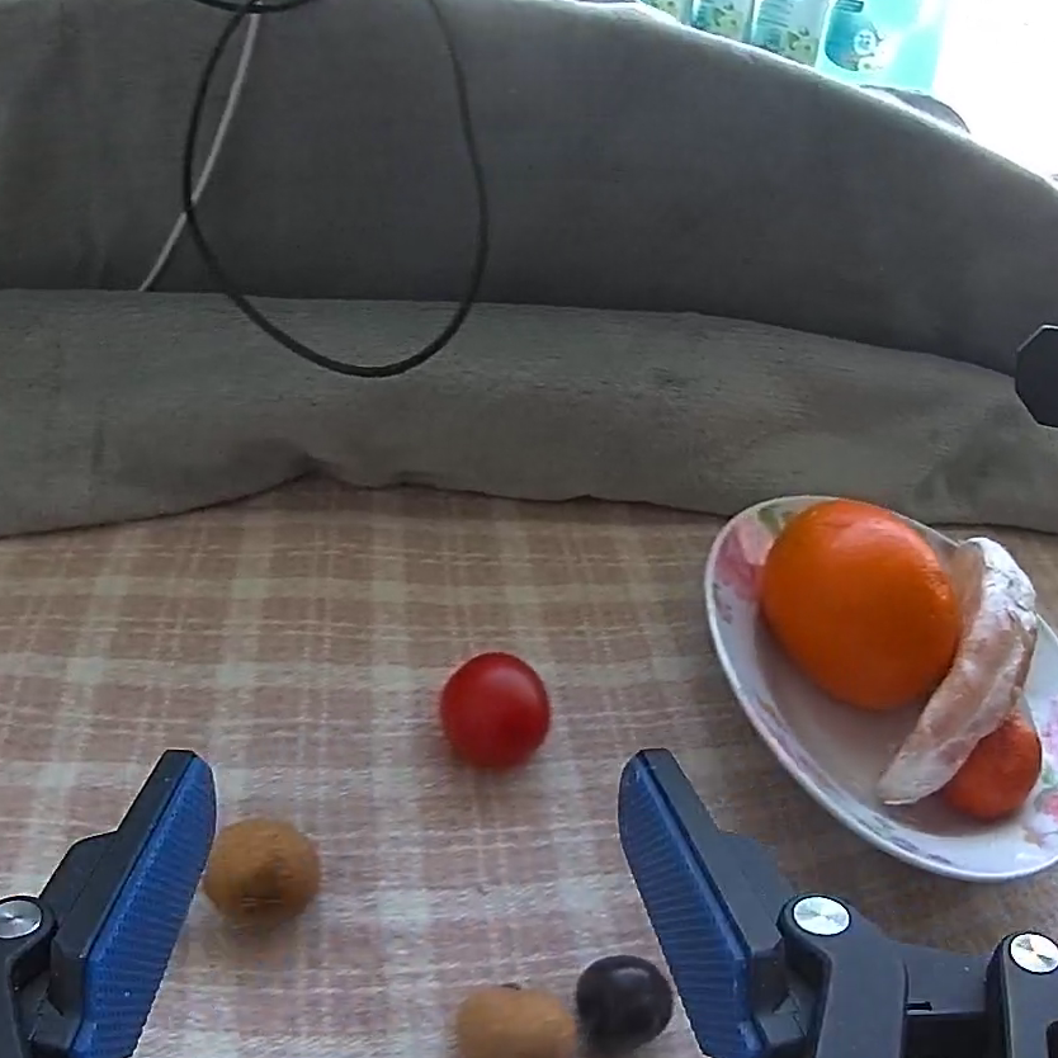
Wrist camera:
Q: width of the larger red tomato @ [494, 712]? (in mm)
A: Somewhere near 32 millimetres.
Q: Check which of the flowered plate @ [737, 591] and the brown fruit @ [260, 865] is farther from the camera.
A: Looks like the flowered plate.
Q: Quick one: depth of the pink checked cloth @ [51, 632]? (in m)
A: Roughly 0.240 metres.
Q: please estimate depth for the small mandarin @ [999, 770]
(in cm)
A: The small mandarin @ [999, 770] sits about 19.5 centimetres away.
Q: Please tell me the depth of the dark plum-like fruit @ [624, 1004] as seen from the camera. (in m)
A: Estimated at 0.156 metres.
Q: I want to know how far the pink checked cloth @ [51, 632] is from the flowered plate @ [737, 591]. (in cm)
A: Best guess: 23.5 centimetres.
